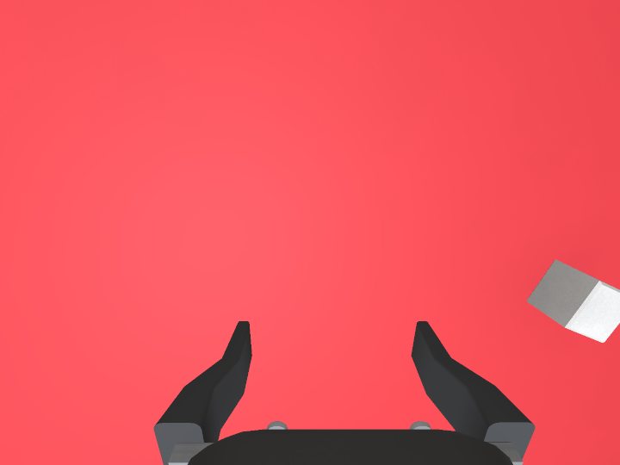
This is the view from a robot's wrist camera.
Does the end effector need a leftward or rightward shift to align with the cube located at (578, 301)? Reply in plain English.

Compared with the jaws, the cube located at (578, 301) is off to the right.

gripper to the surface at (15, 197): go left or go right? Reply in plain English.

In the photo, the surface at (15, 197) is found to the left of the gripper.

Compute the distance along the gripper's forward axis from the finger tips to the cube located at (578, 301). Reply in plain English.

Along the tool axis, the cube located at (578, 301) sits beyond the tool tip by 0.048 m.

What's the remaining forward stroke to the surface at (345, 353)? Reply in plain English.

Only counting the approach direction, the surface at (345, 353) is forward of the fingertip plane by 0.055 m.

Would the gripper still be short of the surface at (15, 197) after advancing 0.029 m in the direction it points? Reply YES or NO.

YES

